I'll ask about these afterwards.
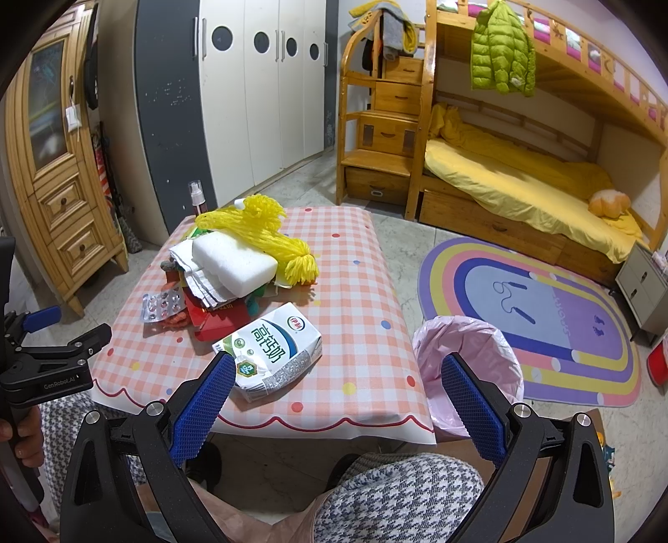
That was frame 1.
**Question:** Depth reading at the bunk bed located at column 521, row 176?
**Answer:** ~1372 mm

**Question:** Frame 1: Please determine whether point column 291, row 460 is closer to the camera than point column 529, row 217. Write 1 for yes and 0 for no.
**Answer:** 1

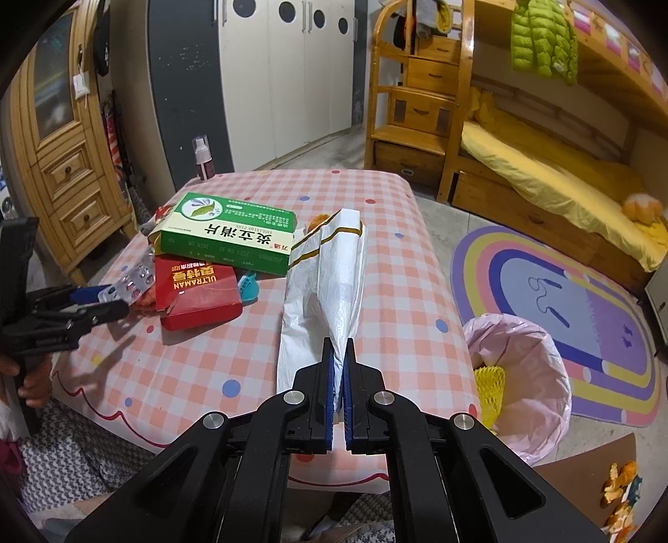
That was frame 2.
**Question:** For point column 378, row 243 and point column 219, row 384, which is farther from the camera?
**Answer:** point column 378, row 243

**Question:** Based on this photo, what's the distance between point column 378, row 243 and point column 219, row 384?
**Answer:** ~222 mm

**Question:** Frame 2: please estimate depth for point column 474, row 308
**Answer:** ~768 mm

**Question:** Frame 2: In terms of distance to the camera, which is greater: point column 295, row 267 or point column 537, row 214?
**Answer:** point column 537, row 214

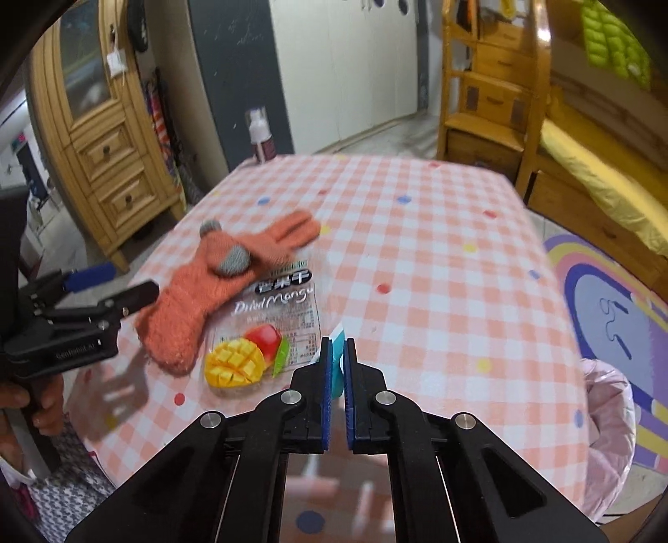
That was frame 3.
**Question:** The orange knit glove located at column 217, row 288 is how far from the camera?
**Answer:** ~175 mm

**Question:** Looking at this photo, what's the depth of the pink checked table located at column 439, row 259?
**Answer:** ~204 mm

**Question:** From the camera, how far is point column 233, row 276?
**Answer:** ~181 mm

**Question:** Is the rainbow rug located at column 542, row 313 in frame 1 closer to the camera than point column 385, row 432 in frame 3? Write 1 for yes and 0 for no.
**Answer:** 0

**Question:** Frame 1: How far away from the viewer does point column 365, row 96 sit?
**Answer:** ~2181 mm

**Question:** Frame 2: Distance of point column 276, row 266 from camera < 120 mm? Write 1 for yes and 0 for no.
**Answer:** 0

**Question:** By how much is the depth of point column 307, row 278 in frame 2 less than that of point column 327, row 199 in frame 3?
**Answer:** 122 mm

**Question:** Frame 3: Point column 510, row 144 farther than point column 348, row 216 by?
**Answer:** ~596 mm

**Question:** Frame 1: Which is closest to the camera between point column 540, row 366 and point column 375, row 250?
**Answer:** point column 375, row 250

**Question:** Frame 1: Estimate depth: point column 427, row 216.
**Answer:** ~1363 mm

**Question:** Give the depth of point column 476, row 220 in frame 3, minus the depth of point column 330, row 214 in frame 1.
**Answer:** -324 mm

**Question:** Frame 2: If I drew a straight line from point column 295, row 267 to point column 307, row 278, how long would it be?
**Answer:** ~17 mm

